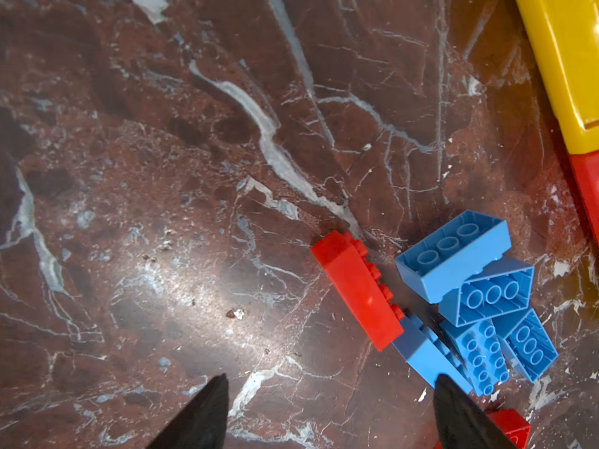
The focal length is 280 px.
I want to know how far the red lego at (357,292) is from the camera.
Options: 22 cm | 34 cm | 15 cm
15 cm
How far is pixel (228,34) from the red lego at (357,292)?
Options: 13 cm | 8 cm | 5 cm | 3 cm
13 cm
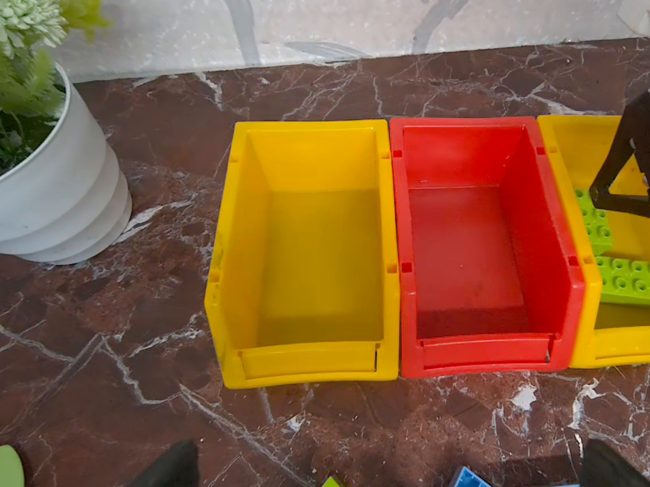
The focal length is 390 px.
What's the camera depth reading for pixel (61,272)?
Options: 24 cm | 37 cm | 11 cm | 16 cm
37 cm
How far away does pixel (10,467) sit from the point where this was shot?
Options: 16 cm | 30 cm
30 cm
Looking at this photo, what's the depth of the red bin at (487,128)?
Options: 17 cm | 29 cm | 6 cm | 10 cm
29 cm
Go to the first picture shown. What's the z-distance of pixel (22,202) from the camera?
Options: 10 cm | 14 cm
14 cm
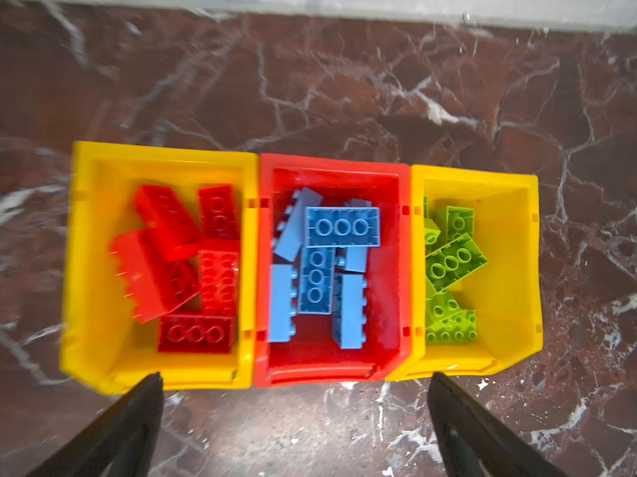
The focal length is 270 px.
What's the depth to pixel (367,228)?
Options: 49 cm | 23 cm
23 cm
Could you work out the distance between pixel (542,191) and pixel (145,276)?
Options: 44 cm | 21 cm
44 cm
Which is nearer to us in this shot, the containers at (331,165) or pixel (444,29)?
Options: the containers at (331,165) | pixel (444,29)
the containers at (331,165)
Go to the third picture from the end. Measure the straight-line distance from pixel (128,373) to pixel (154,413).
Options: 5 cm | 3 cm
3 cm
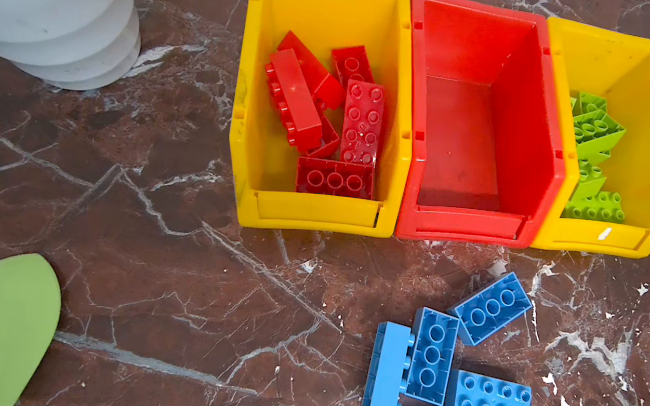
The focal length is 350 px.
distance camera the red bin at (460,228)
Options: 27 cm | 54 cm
27 cm
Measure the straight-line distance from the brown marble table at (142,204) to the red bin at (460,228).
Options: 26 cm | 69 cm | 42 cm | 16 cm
26 cm
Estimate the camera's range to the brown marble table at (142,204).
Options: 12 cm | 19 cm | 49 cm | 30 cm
30 cm
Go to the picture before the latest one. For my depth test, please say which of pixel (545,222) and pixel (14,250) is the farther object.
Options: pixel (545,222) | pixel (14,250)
pixel (545,222)
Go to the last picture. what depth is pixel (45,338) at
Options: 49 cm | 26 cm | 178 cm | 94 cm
26 cm
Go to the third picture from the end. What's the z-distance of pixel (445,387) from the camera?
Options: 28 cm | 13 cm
28 cm
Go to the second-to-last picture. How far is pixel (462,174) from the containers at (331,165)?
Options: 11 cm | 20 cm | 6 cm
11 cm
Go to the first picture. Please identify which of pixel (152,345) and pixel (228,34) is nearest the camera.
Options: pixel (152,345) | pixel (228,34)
pixel (228,34)
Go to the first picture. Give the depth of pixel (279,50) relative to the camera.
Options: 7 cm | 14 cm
14 cm
